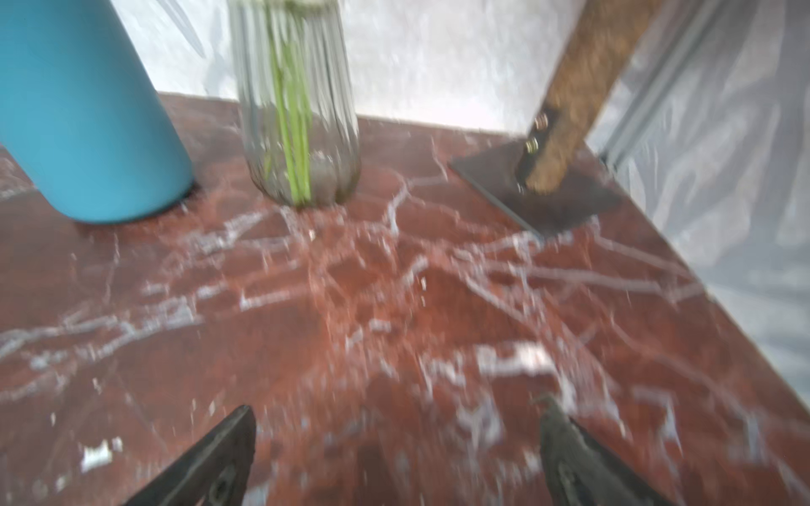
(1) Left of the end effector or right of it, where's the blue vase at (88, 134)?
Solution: left
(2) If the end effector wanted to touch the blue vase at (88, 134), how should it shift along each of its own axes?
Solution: left by 20.0cm, then up by 7.1cm, then forward by 13.3cm
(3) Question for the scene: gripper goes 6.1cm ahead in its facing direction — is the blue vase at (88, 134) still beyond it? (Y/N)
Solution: Y
